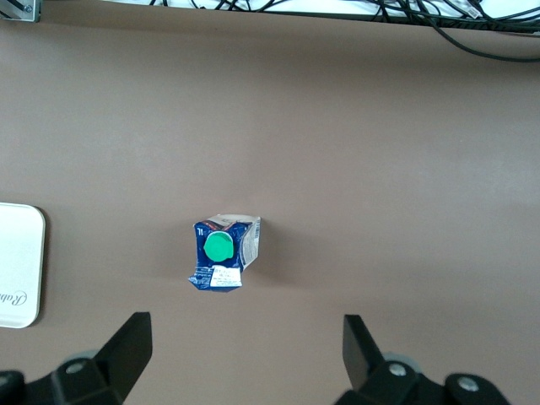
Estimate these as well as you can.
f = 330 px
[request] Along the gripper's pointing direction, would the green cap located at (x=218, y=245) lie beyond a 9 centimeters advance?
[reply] Yes
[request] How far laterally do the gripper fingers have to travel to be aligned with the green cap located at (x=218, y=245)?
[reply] 48 millimeters left
